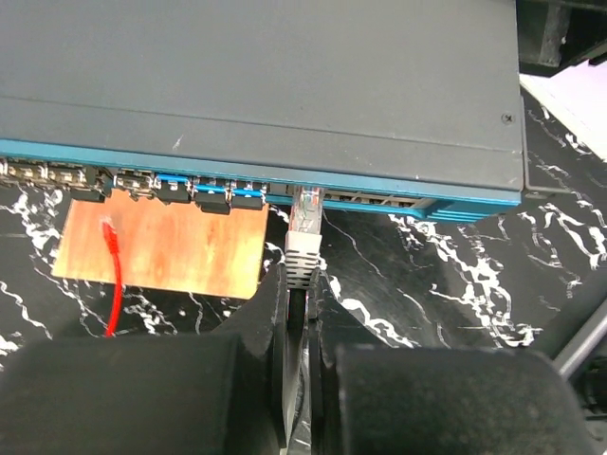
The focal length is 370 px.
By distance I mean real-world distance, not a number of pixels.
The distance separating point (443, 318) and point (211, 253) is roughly twenty-eight centimetres.
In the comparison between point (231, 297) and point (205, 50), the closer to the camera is point (205, 50).
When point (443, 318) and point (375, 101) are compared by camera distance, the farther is point (443, 318).
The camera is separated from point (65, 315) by forty centimetres.
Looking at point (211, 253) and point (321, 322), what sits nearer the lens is point (321, 322).
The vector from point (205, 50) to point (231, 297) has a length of thirty-one centimetres.
